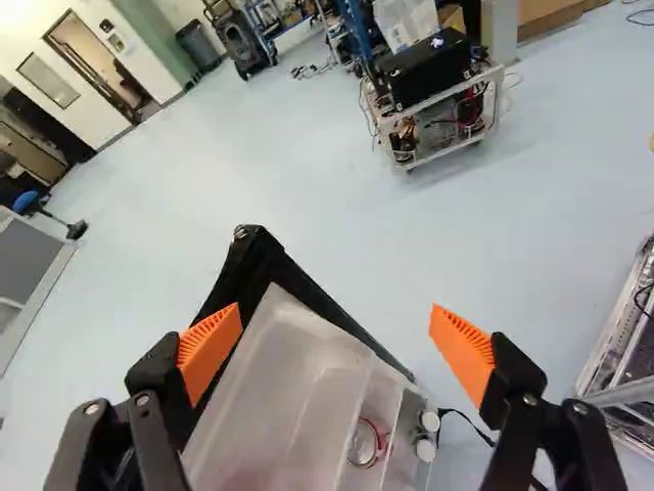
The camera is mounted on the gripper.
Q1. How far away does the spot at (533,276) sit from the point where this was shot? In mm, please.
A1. Roughly 822 mm from the viewpoint.

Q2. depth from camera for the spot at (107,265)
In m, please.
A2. Maybe 2.275 m.

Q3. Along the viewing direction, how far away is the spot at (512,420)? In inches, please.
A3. About 3.7 in from the camera.

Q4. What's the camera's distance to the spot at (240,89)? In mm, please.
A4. Close to 3824 mm.

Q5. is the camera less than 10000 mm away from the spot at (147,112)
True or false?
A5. True

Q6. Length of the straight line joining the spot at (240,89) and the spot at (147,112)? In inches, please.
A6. Close to 133.9 in.

